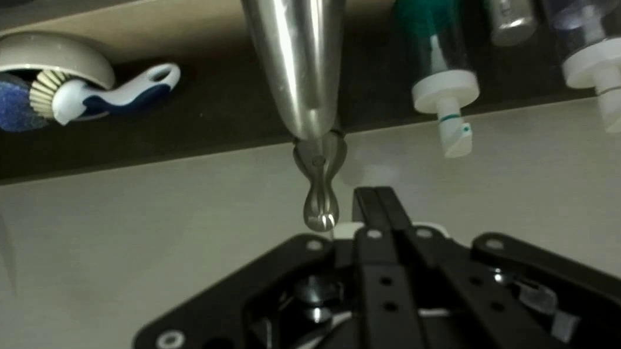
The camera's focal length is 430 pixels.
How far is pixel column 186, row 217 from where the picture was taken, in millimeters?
About 529 mm.
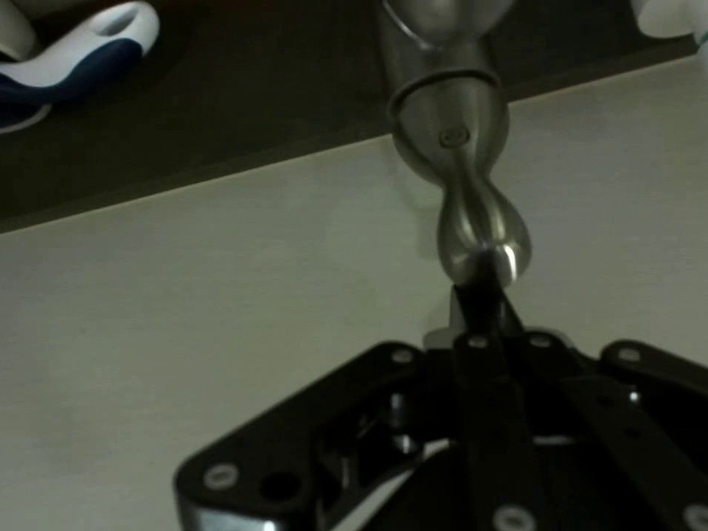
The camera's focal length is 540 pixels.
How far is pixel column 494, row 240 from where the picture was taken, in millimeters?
About 149 mm.
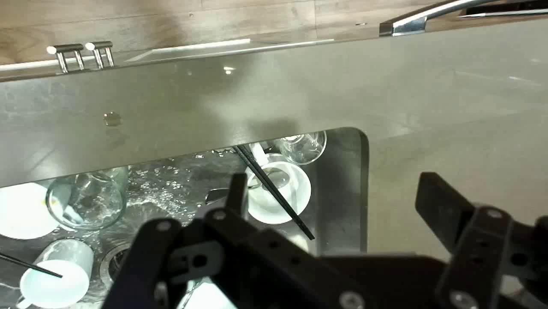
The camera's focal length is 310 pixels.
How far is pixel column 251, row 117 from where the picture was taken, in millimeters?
About 330 mm.
